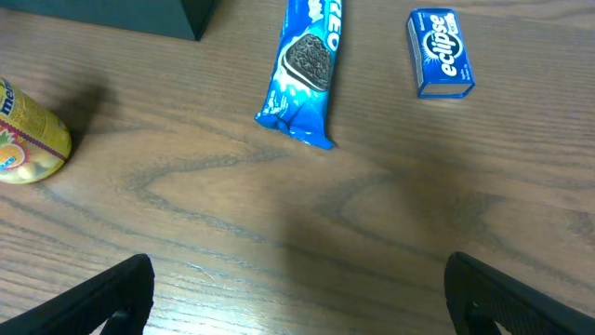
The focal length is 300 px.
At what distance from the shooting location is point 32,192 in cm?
21.6

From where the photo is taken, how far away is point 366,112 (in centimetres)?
23.9

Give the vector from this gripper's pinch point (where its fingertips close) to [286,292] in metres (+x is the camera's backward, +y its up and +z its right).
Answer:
(-0.095, -0.045, -0.005)

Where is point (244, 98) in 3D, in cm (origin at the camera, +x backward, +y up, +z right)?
(-24.5, 5.5, -4.1)

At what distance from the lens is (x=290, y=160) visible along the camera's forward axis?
224 mm

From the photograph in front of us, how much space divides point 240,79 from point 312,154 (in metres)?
0.09

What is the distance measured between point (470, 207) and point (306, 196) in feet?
0.38

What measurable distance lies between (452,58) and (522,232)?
135 mm

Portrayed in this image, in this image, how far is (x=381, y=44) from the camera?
26.6cm

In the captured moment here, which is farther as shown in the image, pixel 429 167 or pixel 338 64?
pixel 338 64

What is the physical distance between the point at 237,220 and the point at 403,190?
0.12m

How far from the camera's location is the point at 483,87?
0.811ft

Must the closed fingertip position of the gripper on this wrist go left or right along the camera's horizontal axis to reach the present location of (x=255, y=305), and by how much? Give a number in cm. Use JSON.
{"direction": "left", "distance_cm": 2.4}

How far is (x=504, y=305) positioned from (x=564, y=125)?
0.24 metres

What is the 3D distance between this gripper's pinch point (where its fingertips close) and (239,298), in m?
0.11

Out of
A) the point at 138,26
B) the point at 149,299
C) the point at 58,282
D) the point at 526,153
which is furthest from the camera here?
the point at 138,26

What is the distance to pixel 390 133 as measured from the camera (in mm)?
232

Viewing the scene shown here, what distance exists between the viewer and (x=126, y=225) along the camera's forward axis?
0.677ft

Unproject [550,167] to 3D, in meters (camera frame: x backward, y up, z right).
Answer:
(-0.220, -0.001, 0.189)

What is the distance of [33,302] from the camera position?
0.19 meters

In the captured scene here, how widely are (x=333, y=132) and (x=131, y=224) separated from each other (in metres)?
0.16

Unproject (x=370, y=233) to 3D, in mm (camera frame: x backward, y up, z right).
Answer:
(-203, -45, 51)

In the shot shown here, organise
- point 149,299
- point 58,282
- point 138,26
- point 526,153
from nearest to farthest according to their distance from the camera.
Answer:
point 149,299
point 58,282
point 526,153
point 138,26

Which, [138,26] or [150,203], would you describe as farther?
[138,26]

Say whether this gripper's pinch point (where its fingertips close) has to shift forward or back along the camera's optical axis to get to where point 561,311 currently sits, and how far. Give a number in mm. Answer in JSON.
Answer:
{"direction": "back", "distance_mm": 34}

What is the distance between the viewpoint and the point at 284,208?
8.27 inches

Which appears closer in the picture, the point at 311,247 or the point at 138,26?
the point at 311,247
